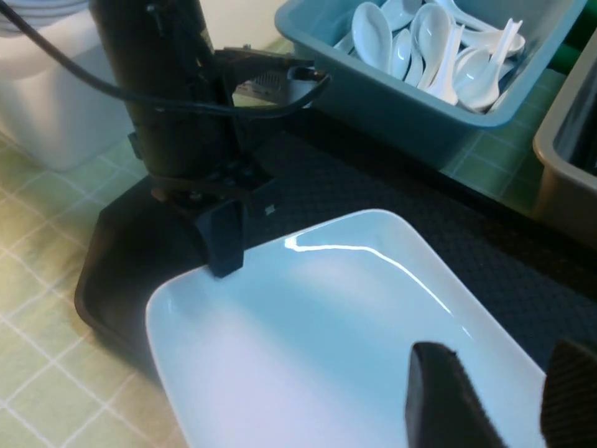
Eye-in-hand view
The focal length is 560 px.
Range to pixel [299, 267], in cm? Close to 44 cm.
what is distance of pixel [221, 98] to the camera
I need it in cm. 32 cm from the camera.
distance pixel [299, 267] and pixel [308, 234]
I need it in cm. About 3 cm apart.
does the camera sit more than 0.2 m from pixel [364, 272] yes
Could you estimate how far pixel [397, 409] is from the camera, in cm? 38 cm or so.
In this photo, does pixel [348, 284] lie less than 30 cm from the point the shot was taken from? no
